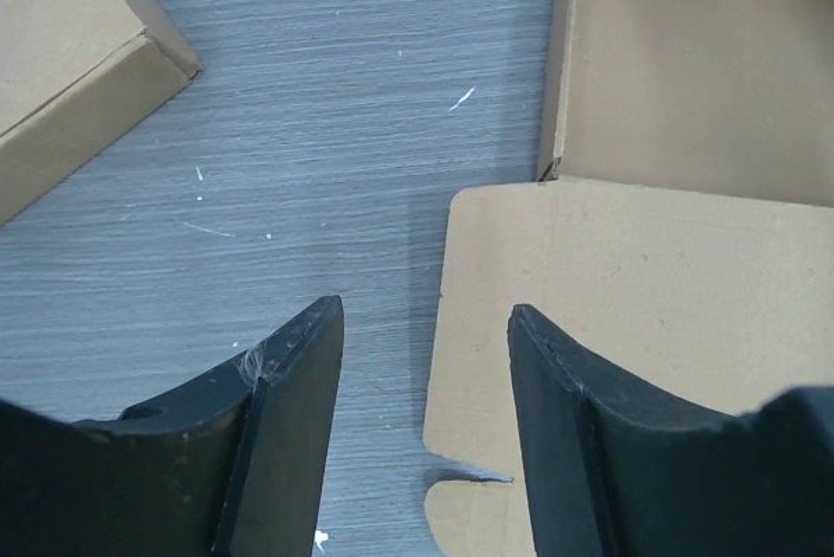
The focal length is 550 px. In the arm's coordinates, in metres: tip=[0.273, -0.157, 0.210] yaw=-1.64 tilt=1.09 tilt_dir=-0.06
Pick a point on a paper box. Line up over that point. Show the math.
Paper box: pixel (730, 300)
Where the gripper would land: (430, 337)
Offset right in the image ≈ 0.168 m
Offset up in the image ≈ 0.018 m
Image right, in the arm's axes = (cos(yaw), sin(yaw)) = (cos(-1.64), sin(-1.64)) = (-0.069, -0.998)
Image up, in the arm's axes = (-sin(yaw), cos(yaw)) = (0.998, -0.069)
Move = offset right × image right + offset up × image up = 0.168 × (-0.069, -0.998) + 0.018 × (0.998, -0.069) = (0.006, -0.169) m
Goal = tip + move = (0.273, -0.157) + (0.006, -0.169) = (0.279, -0.326) m
Distance to move = √(0.006² + (-0.169)²) = 0.169 m
Lined up already (within 0.02 m)? 0.169 ≥ 0.02, so no
